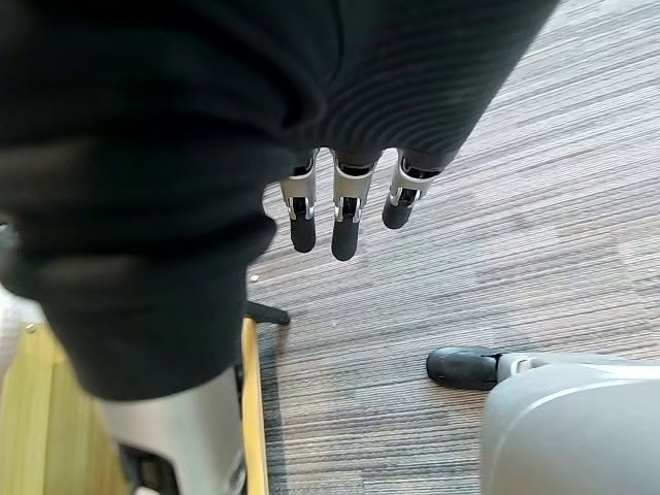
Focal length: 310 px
Please report the distance between the lens and the floor seen at [496, 268].
Answer:
20.5 in.
What's the distance from my viewpoint to point [619, 462]?
Answer:
4.2 in.
Is point [589, 397] out past 8.1 in from the camera?
Answer:
No.
camera to point [363, 198] longer than camera to point [118, 349]?
Answer:
Yes.
Report the depth value at point [429, 135].
Answer:
2.9 in.
Depth estimate for point [397, 252], please.
Answer:
23.2 in.
What's the depth of point [254, 209] in this frame?
Answer:
2.1 in.
Estimate the true distance between point [429, 135] and the floor seen at [496, 268].
Answer:
20.7 in.
